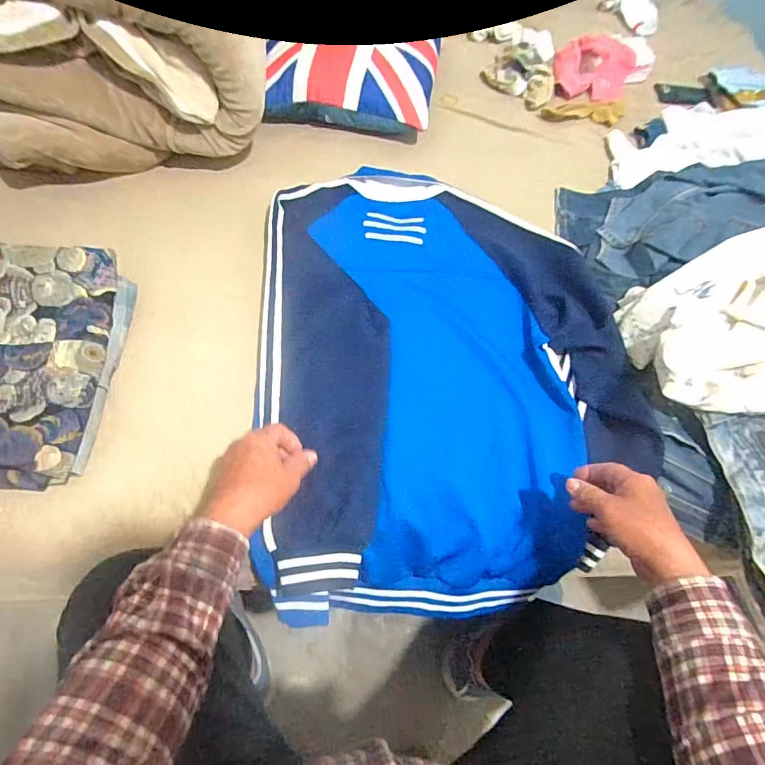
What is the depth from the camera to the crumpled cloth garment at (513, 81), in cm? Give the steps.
Opposite edges: (497, 56), (550, 101)
Physical size across the view ≈ 15.4 cm
Apparent size = √((550 - 497)² + (101 - 56)²) = 70 px
Focal length ≈ 460 px
Depth = focal length × physical size / apparent size = 460 × 15.4 / 70 = 101.2 cm
